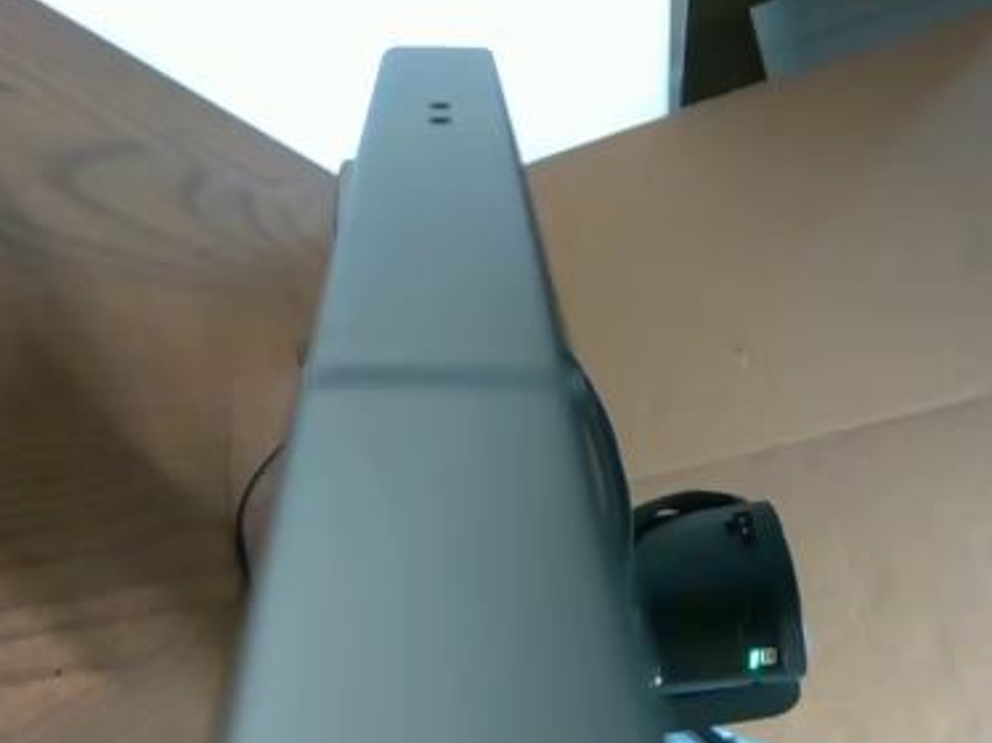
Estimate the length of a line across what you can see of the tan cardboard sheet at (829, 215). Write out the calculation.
Real size: about 40.0 cm
Endpoints: (785, 82), (896, 414)
Size in the image = sqrt((896 - 785)^2 + (414 - 82)^2) = 350 px
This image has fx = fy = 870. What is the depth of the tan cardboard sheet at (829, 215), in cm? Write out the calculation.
Distance = focal length * real size / size in the image = 870 * 40.0 / 350 = 99.4 cm
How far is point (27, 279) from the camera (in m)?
0.405
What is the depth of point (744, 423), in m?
1.019
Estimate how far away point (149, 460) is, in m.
0.464
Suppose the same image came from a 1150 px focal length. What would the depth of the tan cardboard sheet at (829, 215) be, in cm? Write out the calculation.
Distance = focal length * real size / size in the image = 1150 * 40.0 / 350 = 131.4 cm
